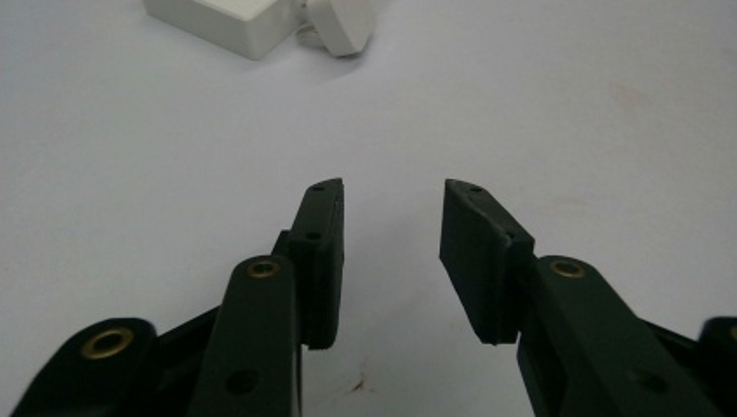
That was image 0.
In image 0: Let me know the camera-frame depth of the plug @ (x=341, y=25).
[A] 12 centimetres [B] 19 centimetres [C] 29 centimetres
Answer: [B]
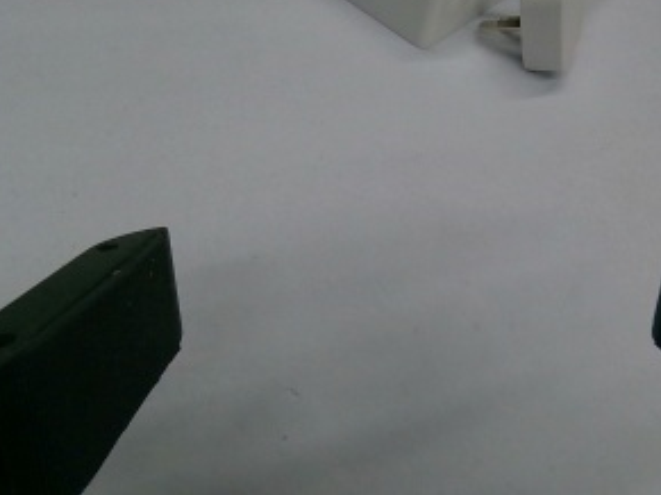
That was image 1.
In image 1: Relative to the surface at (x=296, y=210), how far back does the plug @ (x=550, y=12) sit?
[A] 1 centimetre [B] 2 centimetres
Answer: [B]
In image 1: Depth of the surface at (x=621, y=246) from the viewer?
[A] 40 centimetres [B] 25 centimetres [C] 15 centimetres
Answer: [C]
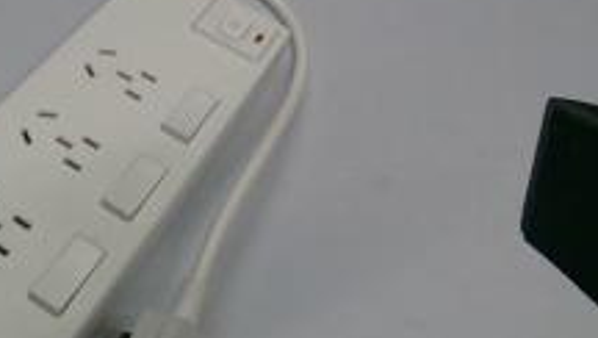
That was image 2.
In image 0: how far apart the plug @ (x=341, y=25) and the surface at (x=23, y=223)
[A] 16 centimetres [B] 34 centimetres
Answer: [A]
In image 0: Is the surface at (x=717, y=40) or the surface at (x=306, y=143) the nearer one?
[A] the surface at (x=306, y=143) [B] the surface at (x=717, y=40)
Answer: [A]
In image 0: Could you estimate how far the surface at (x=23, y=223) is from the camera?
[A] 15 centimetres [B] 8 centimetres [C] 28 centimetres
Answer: [A]
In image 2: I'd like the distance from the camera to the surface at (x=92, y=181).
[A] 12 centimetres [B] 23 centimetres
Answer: [B]
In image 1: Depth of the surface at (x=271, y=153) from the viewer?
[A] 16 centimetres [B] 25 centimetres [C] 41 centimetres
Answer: [A]
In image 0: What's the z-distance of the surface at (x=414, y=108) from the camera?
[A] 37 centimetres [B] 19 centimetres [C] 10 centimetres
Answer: [B]
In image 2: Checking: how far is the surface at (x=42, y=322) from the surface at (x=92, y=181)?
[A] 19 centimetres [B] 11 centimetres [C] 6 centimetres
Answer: [C]
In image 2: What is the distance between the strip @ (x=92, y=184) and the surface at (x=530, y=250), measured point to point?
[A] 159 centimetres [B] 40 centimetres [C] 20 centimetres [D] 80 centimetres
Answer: [C]
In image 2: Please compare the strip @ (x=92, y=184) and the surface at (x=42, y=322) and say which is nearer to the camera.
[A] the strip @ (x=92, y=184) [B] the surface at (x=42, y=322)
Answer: [B]
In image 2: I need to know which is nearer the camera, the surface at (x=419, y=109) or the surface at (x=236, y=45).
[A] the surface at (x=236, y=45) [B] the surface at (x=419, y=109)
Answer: [A]
